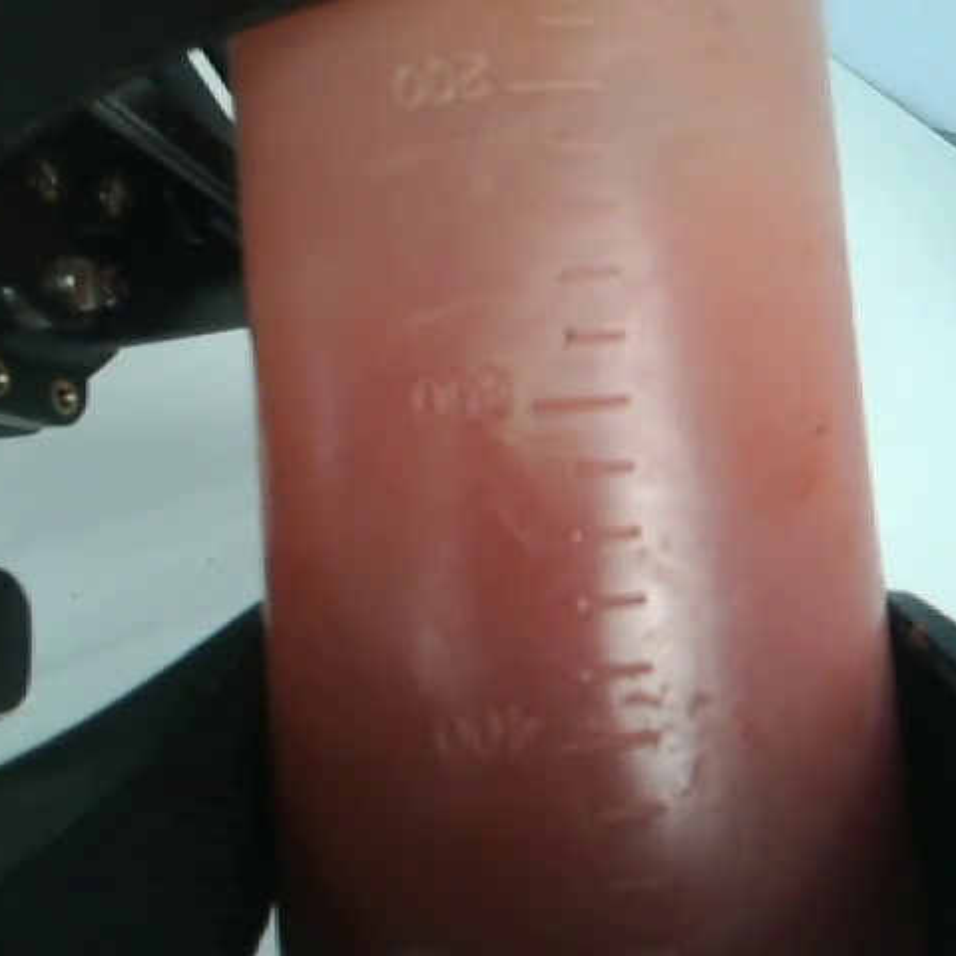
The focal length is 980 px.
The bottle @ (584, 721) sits 4.5 cm from the gripper's fingertips.
